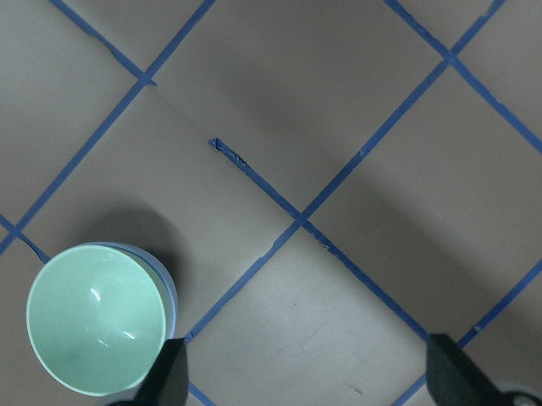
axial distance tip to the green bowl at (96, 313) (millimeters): 280
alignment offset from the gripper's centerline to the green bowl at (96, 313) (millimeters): 217 left, 100 down
